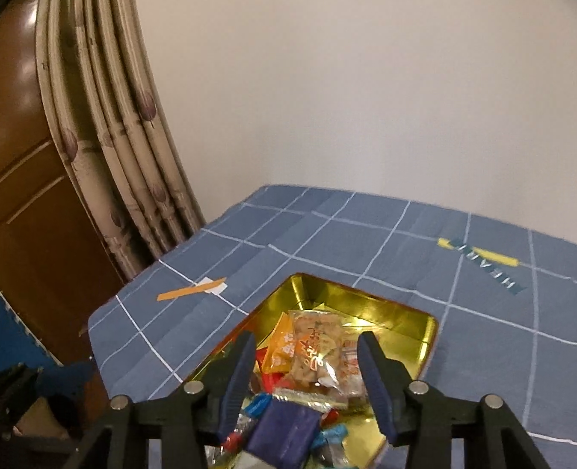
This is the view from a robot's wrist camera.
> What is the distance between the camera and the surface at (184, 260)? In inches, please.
About 19.5 in
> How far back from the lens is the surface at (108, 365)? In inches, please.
About 11.8 in
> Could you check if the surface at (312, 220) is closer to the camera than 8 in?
No
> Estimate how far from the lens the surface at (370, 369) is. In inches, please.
About 3.4 in
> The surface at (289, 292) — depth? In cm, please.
About 30.2 cm
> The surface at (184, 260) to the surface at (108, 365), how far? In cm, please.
About 25.3 cm
